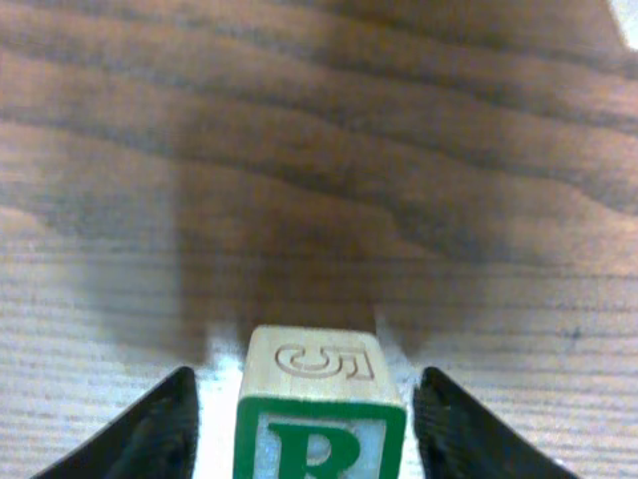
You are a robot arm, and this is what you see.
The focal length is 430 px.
> Estimate depth: the surface at (x=394, y=386). (in centimeters)
Somewhere near 8.1 cm.
> What's the length of the vector from the surface at (x=362, y=159) to the surface at (x=570, y=23) in centimeters?
Around 5.2 cm, point to point.
> distance camera the surface at (x=93, y=385)
(in centimeters)
Roughly 10.3 cm from the viewpoint.
> Quick one: depth of the surface at (x=33, y=276) in centimeters?
I'd estimate 9.7 cm.
> Calculate the distance from the surface at (x=204, y=308) to the surface at (x=33, y=276). (in centimeters)
approx 4.0 cm
> What is the distance between the camera and the surface at (x=362, y=159) in centimeters?
9.6 cm from the camera.
